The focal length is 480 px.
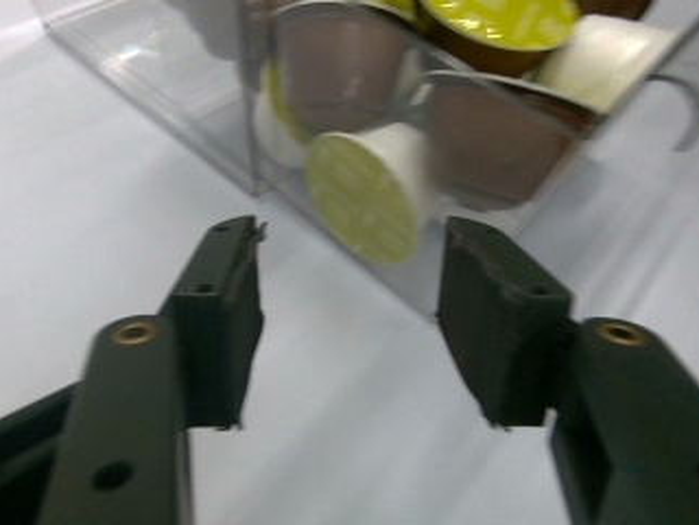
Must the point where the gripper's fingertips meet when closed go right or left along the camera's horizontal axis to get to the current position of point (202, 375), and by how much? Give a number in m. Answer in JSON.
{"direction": "left", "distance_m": 0.028}

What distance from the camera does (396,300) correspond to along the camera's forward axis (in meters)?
0.190

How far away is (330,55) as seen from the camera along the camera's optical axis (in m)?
0.157

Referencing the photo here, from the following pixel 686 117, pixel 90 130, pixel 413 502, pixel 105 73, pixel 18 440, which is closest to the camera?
pixel 18 440

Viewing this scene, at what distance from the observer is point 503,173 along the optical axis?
0.136 meters

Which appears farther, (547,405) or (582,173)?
(582,173)

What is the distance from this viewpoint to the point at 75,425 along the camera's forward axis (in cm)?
5.5

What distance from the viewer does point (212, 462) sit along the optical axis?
150 millimetres

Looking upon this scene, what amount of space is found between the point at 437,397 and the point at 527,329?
0.322 ft

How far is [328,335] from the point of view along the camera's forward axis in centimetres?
17.9

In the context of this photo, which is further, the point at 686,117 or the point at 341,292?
the point at 686,117

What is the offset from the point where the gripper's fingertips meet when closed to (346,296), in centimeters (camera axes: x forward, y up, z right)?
(7.5, -0.6, -0.4)

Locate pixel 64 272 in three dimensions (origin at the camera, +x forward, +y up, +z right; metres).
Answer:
(0.182, -0.004, -0.114)

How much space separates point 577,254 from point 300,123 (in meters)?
0.132

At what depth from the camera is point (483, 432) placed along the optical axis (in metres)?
0.164

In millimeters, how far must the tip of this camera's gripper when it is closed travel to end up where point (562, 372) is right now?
49

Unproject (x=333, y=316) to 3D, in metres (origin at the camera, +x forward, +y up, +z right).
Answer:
(0.183, -0.021, -0.007)

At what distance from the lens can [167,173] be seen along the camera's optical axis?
0.709 ft

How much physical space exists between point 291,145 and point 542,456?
142mm

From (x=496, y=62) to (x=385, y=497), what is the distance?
14.0cm

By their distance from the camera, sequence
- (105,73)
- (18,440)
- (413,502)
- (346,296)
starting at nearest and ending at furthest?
1. (18,440)
2. (413,502)
3. (346,296)
4. (105,73)

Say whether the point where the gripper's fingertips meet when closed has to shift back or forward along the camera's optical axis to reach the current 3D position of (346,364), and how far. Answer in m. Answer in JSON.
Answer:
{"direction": "forward", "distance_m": 0.059}

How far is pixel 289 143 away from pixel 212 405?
0.417 feet

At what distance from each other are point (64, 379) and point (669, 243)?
0.838ft

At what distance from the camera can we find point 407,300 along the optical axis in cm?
19.0

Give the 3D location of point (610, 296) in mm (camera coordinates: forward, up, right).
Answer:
(201, -14, 107)

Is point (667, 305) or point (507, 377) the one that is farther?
point (667, 305)
